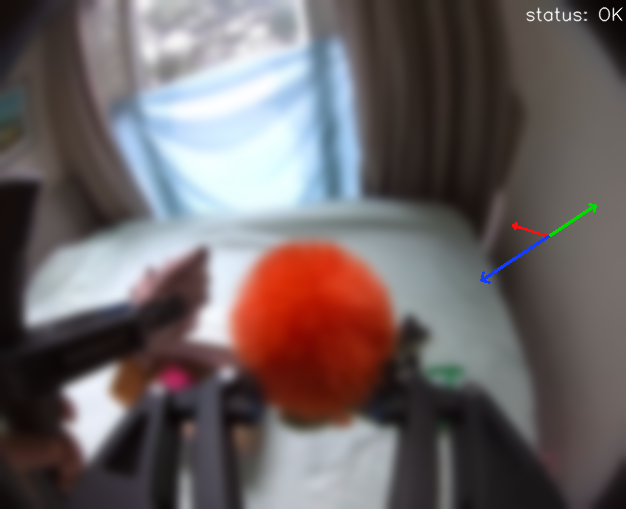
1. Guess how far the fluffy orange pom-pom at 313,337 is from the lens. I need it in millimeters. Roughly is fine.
67
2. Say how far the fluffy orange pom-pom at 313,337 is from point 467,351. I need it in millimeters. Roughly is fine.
440
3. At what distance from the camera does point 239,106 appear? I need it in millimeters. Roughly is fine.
736
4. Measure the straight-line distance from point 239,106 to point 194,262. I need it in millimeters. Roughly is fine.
861
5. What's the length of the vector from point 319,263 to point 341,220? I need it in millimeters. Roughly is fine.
596
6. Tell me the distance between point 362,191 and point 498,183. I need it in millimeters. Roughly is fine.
476
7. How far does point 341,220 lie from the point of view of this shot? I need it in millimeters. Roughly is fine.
662
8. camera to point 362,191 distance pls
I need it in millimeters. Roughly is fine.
769
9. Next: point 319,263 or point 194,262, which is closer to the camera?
point 319,263
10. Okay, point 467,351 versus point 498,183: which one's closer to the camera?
point 467,351
